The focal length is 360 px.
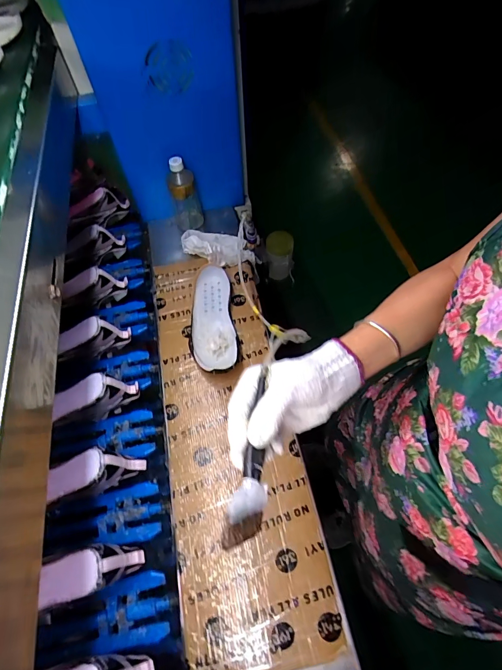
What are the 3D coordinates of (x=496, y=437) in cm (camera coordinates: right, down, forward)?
(15.9, 6.6, 23.3)

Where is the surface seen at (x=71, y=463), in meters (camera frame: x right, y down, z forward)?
(-0.303, 0.216, 0.607)

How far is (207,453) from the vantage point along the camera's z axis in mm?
639

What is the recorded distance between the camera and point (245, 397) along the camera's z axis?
0.354 metres

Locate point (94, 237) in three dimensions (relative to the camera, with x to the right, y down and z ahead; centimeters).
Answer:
(-36.4, -22.7, 83.8)

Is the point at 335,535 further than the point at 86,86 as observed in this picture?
Yes

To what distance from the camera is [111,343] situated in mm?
752

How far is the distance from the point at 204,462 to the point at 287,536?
0.591 feet

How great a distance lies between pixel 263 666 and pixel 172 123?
0.967 m

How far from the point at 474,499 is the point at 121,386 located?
1.902 ft

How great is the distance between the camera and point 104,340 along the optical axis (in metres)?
0.738

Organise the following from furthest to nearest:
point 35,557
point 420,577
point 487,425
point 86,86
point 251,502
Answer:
point 86,86
point 35,557
point 420,577
point 251,502
point 487,425

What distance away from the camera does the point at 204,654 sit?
1.631ft

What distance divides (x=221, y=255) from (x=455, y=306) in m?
0.604

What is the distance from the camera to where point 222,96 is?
2.731ft

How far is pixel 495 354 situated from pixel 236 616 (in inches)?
20.13

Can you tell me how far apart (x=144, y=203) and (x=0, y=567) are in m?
0.793

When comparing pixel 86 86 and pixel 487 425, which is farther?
pixel 86 86

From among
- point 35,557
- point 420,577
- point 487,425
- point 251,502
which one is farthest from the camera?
point 35,557

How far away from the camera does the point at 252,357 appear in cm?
73.5

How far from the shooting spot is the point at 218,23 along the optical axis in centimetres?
63.7

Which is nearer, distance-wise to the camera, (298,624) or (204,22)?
(298,624)

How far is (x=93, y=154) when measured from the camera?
2.635ft
